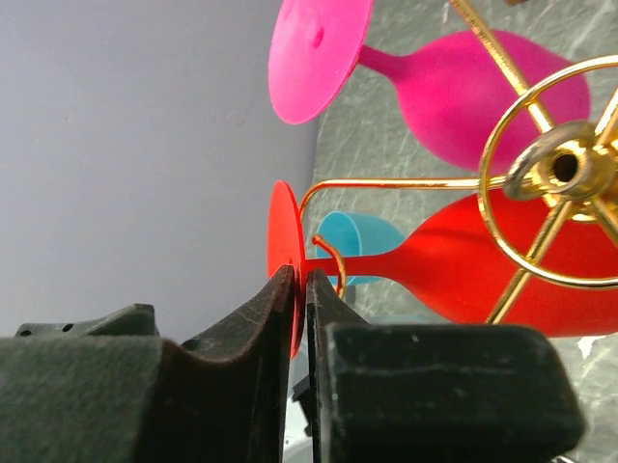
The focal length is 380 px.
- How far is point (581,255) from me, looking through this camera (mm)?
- Somewhere near 147 millimeters.
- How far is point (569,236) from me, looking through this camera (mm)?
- Somewhere near 148 millimeters.
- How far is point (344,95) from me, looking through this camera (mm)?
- Somewhere near 686 millimeters.
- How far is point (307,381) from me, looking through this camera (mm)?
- Somewhere near 492 millimeters.
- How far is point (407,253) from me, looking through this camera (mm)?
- Somewhere near 169 millimeters.
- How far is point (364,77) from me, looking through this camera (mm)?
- Somewhere near 641 millimeters.
